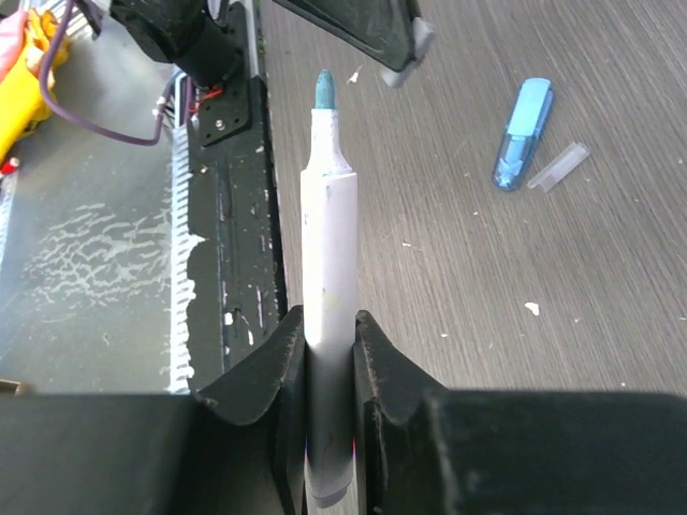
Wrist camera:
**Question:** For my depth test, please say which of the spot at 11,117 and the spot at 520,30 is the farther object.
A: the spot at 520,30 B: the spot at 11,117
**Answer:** B

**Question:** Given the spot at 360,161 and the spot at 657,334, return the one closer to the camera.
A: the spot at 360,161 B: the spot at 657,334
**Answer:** B

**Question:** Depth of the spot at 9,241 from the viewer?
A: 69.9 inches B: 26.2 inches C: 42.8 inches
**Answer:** B

